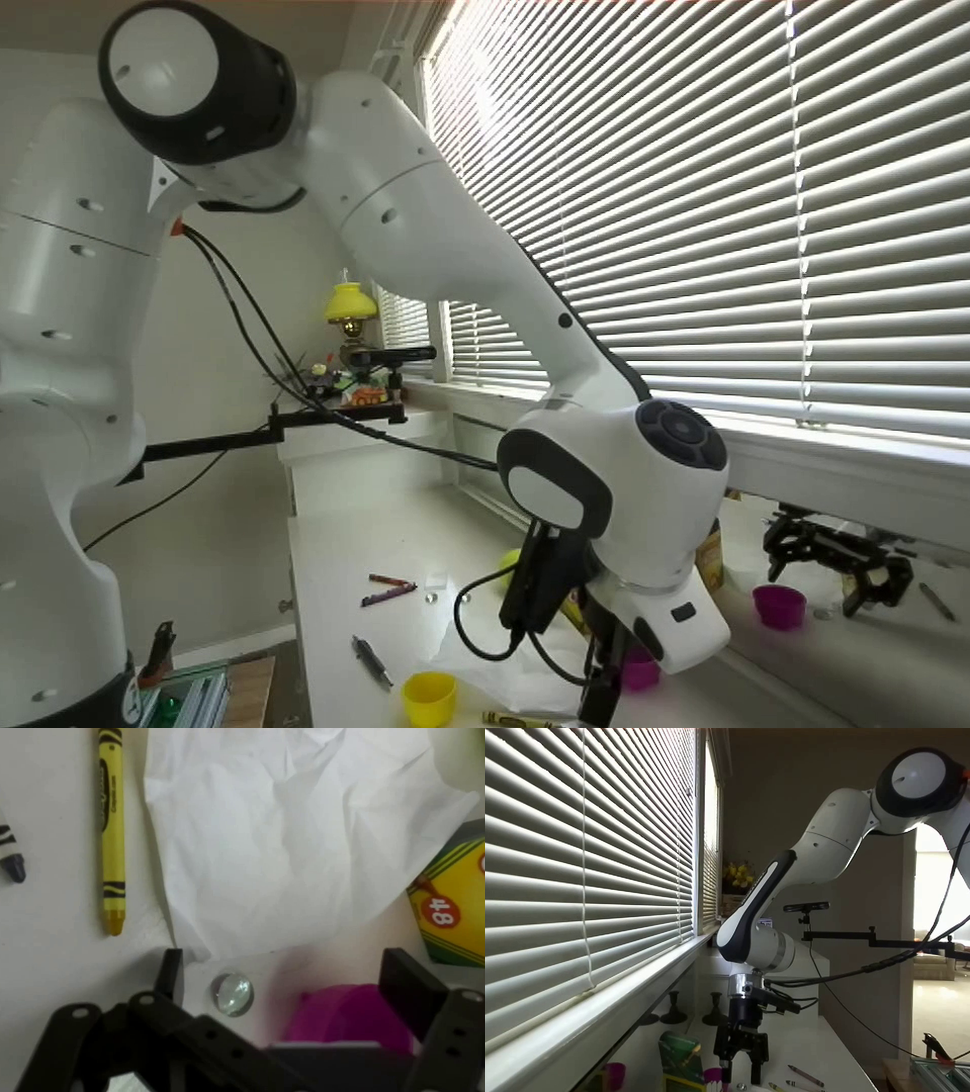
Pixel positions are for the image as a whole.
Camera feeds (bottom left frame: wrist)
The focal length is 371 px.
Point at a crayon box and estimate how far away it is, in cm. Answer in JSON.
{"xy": [484, 900], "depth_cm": 18.7}
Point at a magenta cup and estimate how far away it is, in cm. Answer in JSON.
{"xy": [355, 1011], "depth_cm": 17.7}
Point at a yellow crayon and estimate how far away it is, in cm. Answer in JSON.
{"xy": [113, 835], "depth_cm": 14.6}
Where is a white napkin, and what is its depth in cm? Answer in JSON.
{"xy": [272, 848], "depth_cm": 18.4}
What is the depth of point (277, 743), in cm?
18.8
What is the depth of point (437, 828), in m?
0.20
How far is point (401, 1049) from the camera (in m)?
0.17
